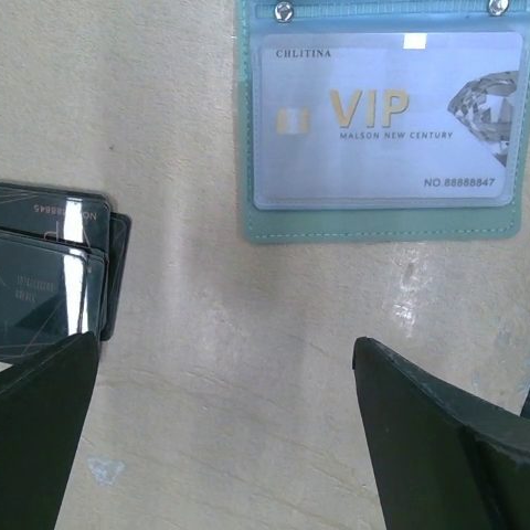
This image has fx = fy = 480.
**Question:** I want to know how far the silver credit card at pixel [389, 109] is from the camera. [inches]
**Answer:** 6.7 inches

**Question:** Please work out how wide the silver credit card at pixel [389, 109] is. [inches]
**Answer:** 2.4 inches

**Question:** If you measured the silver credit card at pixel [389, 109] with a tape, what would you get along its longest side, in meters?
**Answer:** 0.097 meters

